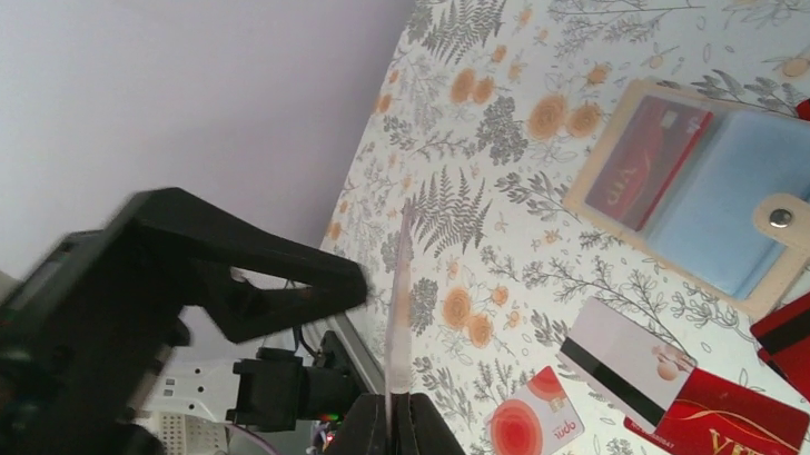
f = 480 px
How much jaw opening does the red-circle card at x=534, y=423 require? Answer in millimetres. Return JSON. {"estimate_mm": 51}
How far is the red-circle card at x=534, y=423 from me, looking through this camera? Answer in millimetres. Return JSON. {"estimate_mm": 366}
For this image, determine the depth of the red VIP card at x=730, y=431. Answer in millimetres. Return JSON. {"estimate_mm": 260}
